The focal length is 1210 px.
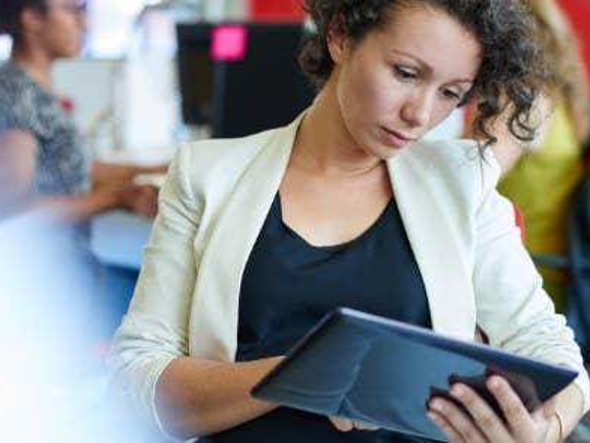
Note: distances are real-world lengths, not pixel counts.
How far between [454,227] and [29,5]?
5.26 feet

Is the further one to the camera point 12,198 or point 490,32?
point 12,198

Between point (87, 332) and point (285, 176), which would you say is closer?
point (285, 176)

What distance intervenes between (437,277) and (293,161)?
208 millimetres

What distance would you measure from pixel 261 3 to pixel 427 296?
6.85m

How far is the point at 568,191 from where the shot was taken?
2.84 meters

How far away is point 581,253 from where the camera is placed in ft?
9.06

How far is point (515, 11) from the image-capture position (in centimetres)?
121

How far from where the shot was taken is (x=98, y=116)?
3855mm

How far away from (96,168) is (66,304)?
13.6 inches

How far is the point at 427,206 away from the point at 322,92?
7.0 inches

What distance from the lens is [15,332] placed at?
2.62 metres

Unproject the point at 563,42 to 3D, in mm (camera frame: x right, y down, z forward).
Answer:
(630, -419, 2856)

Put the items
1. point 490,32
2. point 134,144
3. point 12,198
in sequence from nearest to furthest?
point 490,32
point 12,198
point 134,144

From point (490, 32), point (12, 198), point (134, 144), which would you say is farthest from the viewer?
point (134, 144)

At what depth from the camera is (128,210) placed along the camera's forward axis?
95.3 inches

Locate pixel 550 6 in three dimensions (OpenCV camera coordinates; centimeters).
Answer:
(60, -50, 285)

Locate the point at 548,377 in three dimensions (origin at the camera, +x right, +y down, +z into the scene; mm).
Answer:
(213, 131, 1020)

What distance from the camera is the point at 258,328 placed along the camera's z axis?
1.28 metres

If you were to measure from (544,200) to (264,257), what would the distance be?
1.67m

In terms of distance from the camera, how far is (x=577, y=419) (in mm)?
1225

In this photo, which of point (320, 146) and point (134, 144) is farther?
point (134, 144)

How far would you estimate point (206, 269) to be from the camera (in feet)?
4.14
